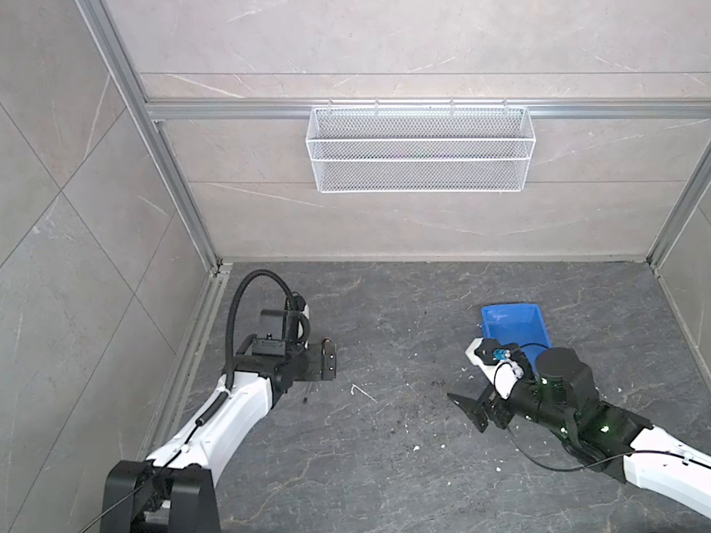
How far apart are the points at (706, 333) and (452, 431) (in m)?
0.672
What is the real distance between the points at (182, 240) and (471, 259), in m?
0.732
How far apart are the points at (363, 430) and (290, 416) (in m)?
0.156
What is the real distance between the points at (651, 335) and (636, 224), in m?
0.296
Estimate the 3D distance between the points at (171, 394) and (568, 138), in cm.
104.1
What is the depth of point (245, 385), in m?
0.589
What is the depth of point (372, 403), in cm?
96.8
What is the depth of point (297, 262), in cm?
124.0
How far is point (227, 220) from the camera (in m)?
1.175
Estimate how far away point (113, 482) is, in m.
0.431
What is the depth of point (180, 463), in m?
0.453
